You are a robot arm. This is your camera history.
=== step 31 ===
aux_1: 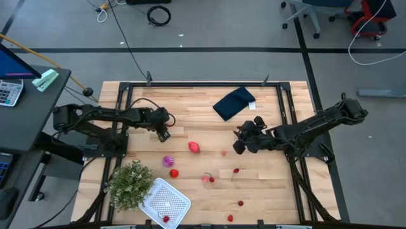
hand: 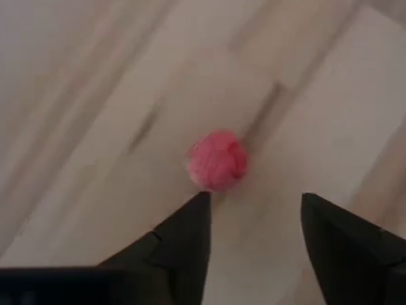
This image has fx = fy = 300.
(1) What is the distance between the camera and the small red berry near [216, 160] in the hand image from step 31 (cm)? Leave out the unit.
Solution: 12.4
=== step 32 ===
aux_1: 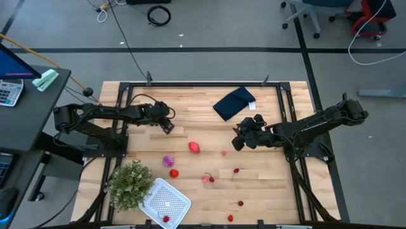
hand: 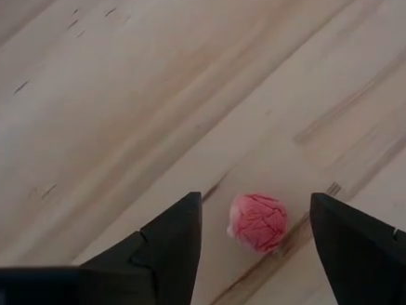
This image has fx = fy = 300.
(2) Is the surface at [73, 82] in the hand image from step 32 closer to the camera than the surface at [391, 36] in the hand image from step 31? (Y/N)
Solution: N.
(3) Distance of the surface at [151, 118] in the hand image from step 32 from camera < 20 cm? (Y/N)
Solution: Y.
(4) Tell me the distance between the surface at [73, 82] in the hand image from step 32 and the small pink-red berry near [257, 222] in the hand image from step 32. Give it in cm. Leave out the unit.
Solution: 11.7
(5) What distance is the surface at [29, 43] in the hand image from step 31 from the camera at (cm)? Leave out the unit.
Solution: 15.0
